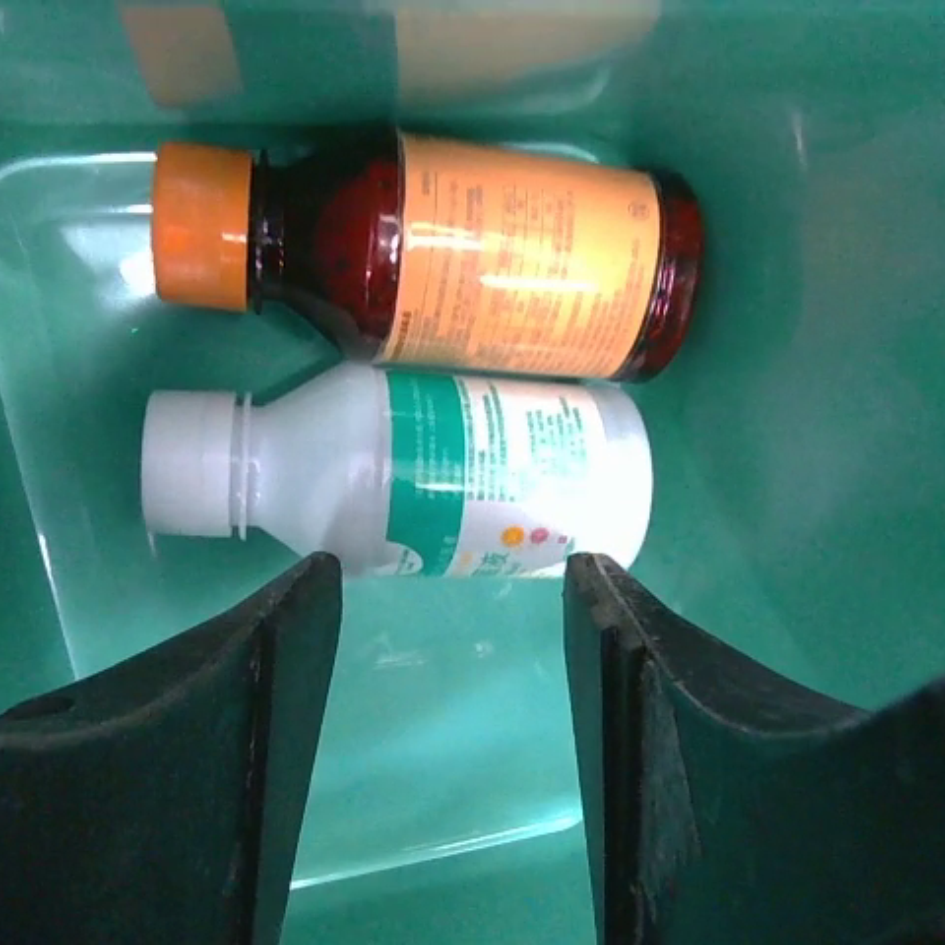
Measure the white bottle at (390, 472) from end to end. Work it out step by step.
Actual size: about 9.8 cm
Edges: (142, 449), (649, 496)
Size in pixels = sqrt((649 - 142)^2 + (496 - 449)^2) = 509 px
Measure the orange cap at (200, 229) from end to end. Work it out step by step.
Actual size: about 2.7 cm
Edges: (198, 305), (203, 145)
Size in pixels = sqrt((203 - 198)^2 + (305 - 145)^2) = 160 px
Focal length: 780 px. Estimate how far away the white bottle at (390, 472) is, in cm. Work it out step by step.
Distance = focal length * actual size / size in pixels = 780 * 9.8 / 509 = 15.0 cm
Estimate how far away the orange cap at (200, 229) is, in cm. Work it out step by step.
Distance = focal length * actual size / size in pixels = 780 * 2.7 / 160 = 13.2 cm
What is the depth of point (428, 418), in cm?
14.7
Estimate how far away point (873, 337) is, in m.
0.11
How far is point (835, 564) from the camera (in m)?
0.13
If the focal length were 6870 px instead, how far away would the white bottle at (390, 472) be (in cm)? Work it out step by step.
Distance = focal length * actual size / size in pixels = 6870 * 9.8 / 509 = 132.3 cm
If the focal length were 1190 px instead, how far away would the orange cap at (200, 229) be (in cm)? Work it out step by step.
Distance = focal length * actual size / size in pixels = 1190 * 2.7 / 160 = 20.1 cm
